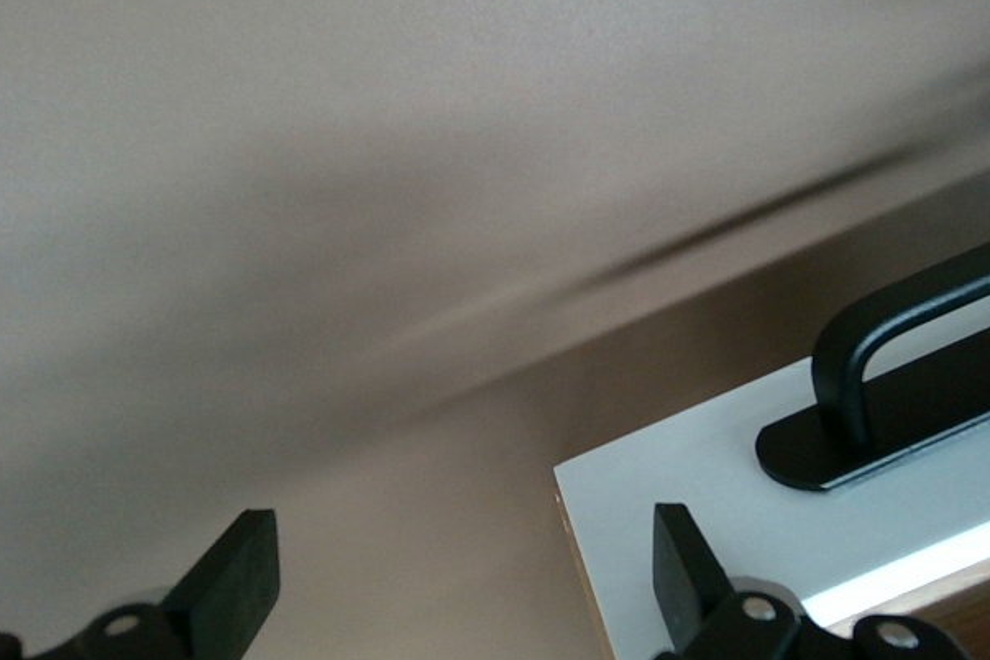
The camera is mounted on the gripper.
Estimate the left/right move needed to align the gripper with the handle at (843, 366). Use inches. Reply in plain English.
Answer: The TCP must translate sideways to align with the handle at (843, 366), by 4.0in right.
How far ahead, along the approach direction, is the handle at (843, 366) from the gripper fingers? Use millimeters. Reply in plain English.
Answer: The forward offset of the handle at (843, 366) from the gripper's fingertips along the approach axis is 10mm.
